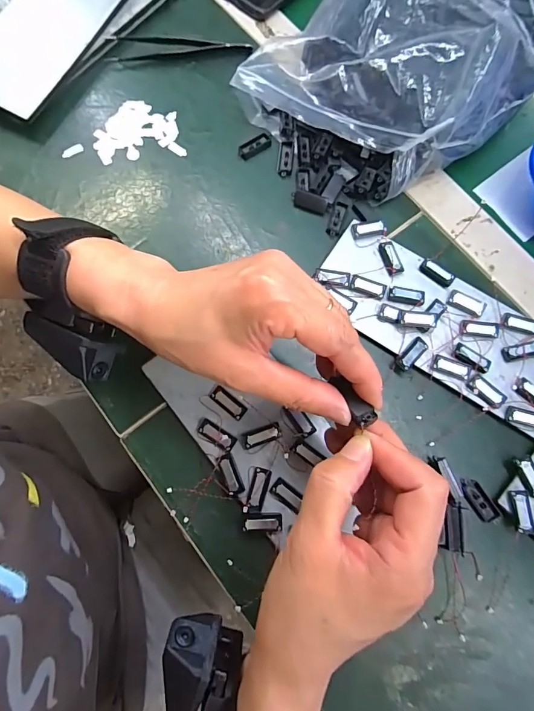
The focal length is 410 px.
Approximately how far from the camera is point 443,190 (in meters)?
0.346

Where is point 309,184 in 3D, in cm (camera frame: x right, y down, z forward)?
(3.6, -14.5, 34.4)

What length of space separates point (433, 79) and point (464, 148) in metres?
0.059

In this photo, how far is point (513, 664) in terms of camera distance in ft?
0.857

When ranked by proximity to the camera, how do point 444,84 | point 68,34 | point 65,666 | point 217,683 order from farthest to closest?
1. point 68,34
2. point 444,84
3. point 65,666
4. point 217,683

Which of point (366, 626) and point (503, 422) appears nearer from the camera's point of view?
point (366, 626)

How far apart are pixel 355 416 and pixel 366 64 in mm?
280

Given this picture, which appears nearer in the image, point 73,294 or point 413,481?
point 413,481

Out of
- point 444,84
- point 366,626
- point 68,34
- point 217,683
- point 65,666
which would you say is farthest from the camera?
point 68,34

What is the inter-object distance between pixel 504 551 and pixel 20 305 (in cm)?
117.3

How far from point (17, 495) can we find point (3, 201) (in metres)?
0.204

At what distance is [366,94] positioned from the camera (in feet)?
1.044

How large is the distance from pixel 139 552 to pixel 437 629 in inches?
11.30

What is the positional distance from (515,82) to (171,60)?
0.292m

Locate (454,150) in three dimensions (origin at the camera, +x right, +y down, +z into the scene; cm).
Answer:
(15.0, -16.4, 32.6)

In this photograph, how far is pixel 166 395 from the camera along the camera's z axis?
0.296 metres

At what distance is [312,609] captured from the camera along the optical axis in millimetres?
185

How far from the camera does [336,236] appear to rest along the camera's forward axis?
0.331 meters

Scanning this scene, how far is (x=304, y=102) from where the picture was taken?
1.087 ft

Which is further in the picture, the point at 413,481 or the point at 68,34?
the point at 68,34

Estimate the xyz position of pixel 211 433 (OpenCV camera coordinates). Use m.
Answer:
(-0.039, 0.055, 0.284)

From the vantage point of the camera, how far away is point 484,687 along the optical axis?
0.257 metres

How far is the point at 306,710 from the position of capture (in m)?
0.191
